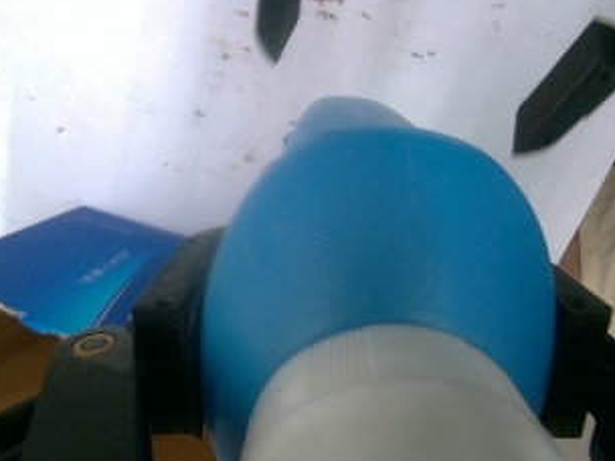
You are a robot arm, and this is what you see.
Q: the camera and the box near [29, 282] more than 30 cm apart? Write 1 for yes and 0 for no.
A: 0
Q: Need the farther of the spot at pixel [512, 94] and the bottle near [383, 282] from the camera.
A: the spot at pixel [512, 94]
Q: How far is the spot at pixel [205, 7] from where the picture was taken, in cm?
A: 31.4 cm
